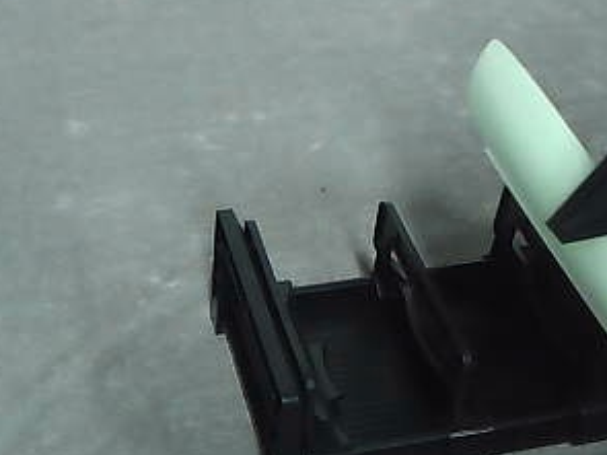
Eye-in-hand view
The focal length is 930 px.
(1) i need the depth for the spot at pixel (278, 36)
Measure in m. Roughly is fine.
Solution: Approximately 0.71m
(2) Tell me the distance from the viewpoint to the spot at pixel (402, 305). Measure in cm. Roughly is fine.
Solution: Approximately 49cm
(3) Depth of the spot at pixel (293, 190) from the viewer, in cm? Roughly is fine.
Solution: Approximately 58cm
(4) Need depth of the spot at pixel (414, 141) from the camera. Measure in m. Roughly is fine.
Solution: Approximately 0.63m
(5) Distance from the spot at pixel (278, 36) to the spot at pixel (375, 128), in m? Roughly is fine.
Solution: Approximately 0.12m
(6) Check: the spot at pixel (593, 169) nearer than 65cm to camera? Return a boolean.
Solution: True
